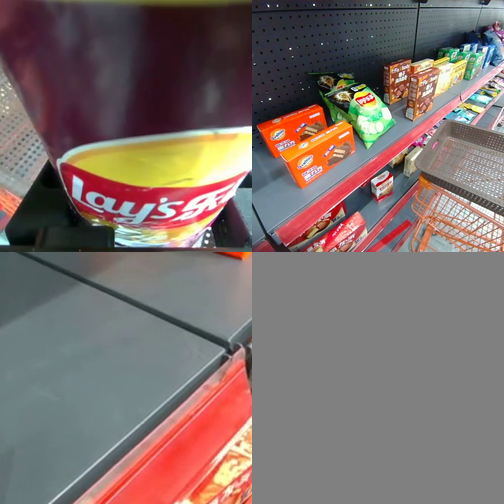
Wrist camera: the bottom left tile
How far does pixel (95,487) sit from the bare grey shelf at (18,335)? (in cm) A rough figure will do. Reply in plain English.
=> The segment joining the bare grey shelf at (18,335) and pixel (95,487) has a length of 13 cm.
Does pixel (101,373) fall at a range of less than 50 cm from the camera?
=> Yes.
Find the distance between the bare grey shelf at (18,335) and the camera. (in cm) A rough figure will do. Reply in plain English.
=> From the lens, the bare grey shelf at (18,335) is about 26 cm away.
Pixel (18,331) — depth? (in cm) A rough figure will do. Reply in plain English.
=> The depth of pixel (18,331) is 26 cm.
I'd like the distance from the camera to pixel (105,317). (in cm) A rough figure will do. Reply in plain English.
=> Pixel (105,317) appears at a camera distance of 28 cm.
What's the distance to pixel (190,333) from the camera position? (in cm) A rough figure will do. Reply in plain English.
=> The distance between the lens and pixel (190,333) is 26 cm.
